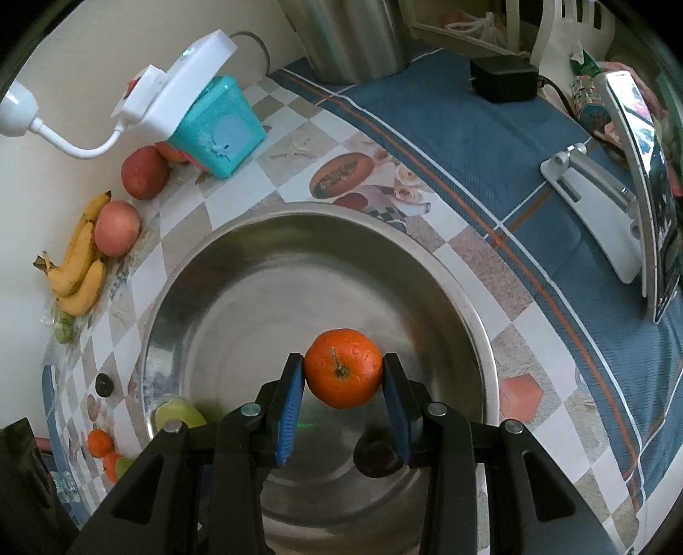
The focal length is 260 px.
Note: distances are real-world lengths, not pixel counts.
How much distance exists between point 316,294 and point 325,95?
23.1 cm

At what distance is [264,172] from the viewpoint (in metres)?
0.213

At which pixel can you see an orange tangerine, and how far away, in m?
(344,372), 0.105 m

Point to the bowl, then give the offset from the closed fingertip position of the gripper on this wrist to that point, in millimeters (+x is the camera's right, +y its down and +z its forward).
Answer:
(256, 278), offset (-58, -47, 42)

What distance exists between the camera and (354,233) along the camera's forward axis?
0.446ft

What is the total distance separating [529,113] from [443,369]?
0.250m

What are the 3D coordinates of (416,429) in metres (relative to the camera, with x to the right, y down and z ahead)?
(0.023, 0.042, 0.070)

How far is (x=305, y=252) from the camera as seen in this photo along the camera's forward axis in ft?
0.524

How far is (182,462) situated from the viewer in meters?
0.052

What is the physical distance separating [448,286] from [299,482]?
0.473ft

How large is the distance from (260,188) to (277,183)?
17mm

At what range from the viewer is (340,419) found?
0.454 feet

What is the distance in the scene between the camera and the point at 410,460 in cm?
6.5

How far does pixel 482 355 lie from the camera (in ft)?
0.322

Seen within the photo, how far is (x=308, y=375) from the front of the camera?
4.41 inches

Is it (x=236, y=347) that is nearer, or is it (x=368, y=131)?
(x=236, y=347)

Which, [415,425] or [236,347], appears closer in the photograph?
[415,425]

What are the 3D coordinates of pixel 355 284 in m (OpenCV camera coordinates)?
(0.009, -0.005, 0.152)

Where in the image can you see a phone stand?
(598,201)

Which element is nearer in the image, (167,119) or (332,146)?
(167,119)
